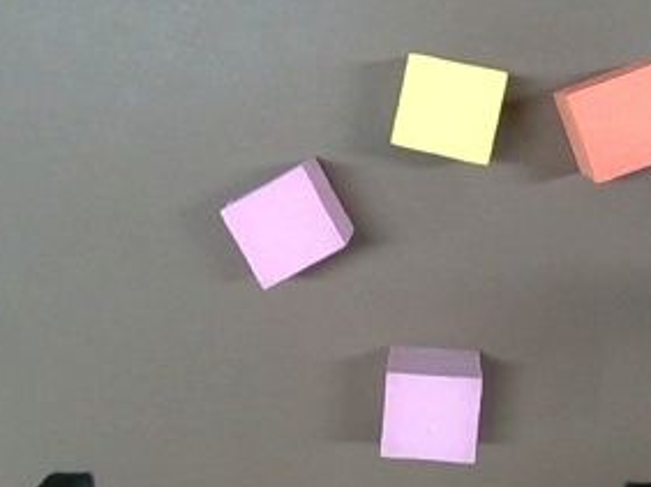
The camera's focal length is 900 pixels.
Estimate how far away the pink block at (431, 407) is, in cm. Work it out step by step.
Real size ≈ 7.4 cm
Opposite edges: (428, 461), (436, 350)
Size in the image = √((436 − 428)² + (461 − 350)²) = 111 px
Depth = focal length × real size / size in the image = 900 × 7.4 / 111 = 60.0 cm
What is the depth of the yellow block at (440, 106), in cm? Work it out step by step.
Real size ≈ 6.1 cm
Opposite edges: (401, 99), (496, 118)
Size in the image = √((496 − 401)² + (118 − 99)²) = 97 px
Depth = focal length × real size / size in the image = 900 × 6.1 / 97 = 56.6 cm
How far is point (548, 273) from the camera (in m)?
0.635
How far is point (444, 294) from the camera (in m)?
0.639
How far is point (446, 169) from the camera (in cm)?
62.8
